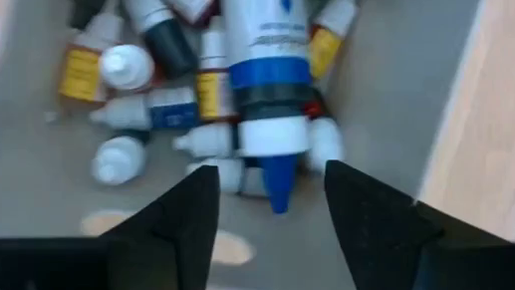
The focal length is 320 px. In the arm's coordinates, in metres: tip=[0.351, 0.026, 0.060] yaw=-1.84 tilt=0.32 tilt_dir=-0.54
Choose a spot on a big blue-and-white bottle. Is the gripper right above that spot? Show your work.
Big blue-and-white bottle: pixel (262, 55)
Going straight down, the gripper lands at: (264, 159)
Error right in the image ≈ 0.000 m
Error up in the image ≈ 0.041 m
Image right, in the arm's axes = (cos(yaw), sin(yaw)) = (cos(-1.84), sin(-1.84)) = (-0.266, -0.964)
Image up, in the arm's axes = (-sin(yaw), cos(yaw)) = (0.964, -0.266)
Move = error right · image right + error up · image up = 0.000 · (-0.266, -0.964) + 0.041 · (0.964, -0.266) = (0.040, -0.011) m
New position = tip + move = (0.351, 0.026) + (0.040, -0.011) = (0.391, 0.015) m
Distance to move = √(0.040² + (-0.011)²) = 0.041 m
Lined up (within 0.02 m)? 0.041 ≥ 0.02, so no
